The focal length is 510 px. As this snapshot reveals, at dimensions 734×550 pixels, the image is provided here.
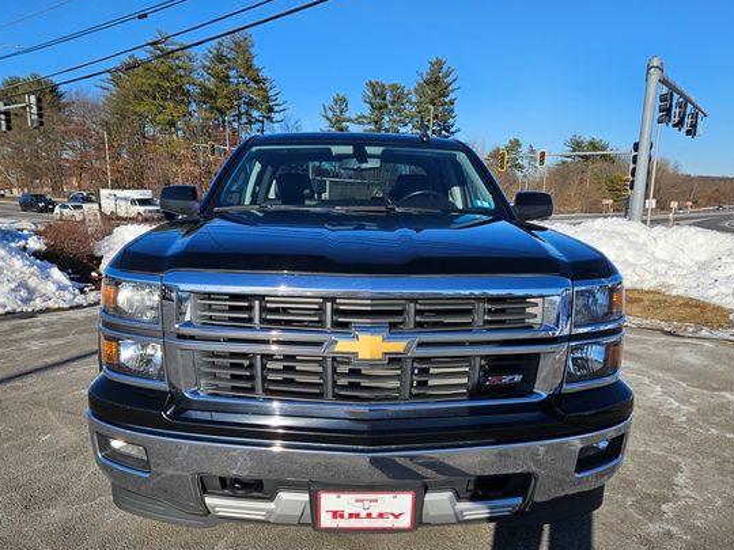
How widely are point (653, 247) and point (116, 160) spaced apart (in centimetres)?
5818

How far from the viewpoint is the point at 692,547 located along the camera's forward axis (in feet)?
7.72

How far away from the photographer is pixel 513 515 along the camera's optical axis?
1.85 m

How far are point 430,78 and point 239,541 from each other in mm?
61557

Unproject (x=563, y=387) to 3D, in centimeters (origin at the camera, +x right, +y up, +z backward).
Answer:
(75, -43, -193)

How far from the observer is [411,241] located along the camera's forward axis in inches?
81.2

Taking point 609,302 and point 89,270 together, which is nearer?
point 609,302

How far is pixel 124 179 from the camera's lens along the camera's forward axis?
58.6m

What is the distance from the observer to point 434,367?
185 cm

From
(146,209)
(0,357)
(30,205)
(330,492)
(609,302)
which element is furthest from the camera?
(30,205)

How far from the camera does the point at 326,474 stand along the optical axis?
170 cm

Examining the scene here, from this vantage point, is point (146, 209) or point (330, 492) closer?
point (330, 492)

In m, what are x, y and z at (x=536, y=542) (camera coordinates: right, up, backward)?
(0.79, -1.25, -2.33)

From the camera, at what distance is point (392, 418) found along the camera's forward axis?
1.79 m

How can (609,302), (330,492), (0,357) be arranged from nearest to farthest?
(330,492) < (609,302) < (0,357)

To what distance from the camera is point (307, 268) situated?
178 cm

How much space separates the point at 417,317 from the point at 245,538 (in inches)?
55.7

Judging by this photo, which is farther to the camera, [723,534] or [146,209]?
[146,209]

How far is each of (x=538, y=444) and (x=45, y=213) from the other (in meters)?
49.5

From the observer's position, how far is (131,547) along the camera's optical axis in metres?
2.26

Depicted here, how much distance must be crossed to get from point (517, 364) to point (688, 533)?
1.51 meters

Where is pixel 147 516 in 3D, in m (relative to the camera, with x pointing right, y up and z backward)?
(-0.83, -0.92, -1.91)

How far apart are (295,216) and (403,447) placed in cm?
128
